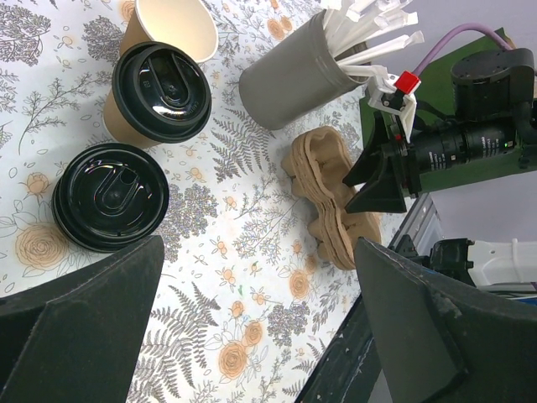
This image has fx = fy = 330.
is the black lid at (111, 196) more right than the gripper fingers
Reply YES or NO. NO
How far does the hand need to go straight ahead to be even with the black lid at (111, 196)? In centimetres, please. 10.9 cm
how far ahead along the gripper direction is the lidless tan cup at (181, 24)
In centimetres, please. 26.7 cm
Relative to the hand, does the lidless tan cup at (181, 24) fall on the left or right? Left
